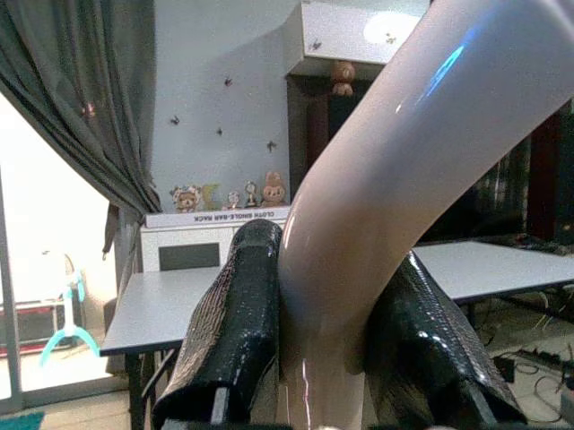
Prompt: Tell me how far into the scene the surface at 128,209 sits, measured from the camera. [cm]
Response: 138 centimeters.

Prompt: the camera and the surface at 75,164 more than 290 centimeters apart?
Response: No.

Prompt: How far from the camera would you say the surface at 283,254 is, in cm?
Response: 7 centimeters.

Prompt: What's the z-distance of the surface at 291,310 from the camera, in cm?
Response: 7 centimeters.

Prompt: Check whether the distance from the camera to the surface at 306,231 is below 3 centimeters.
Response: No.

